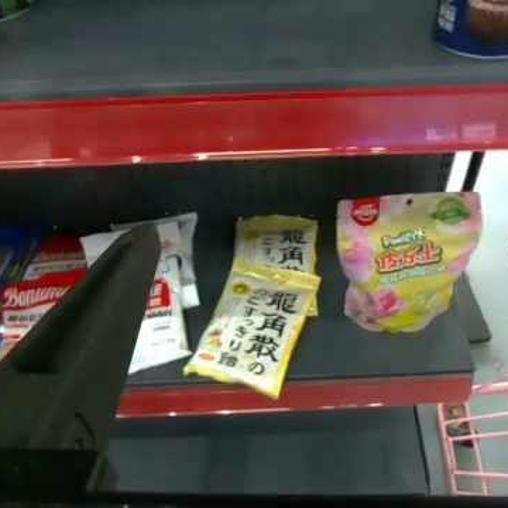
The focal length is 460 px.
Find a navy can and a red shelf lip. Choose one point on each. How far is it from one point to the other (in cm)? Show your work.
Navy can: at (484, 27), depth ≈ 27.6 cm
Red shelf lip: at (110, 131), depth ≈ 27.6 cm
Difference in the image plane ≈ 23.4 cm
Depth difference = 27.6 − 27.6 = 0.0 cm
Distance = √(difference in the image plane² + depth difference²) = √(23.4² + 0.0²) = 23.4 cm
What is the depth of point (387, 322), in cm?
62.7
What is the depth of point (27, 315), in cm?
62.4
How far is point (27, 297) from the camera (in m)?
0.638
